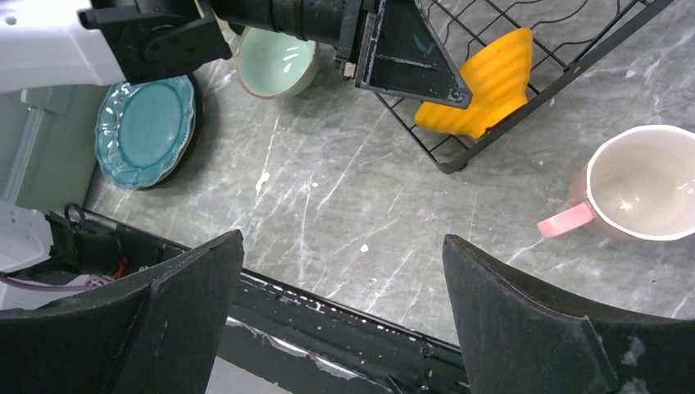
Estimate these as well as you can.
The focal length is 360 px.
[request] camera frame (x right, y down, z forward): where is the pink mug relative to the fingertip point, in mm?
[reply] [259, -18, 172]
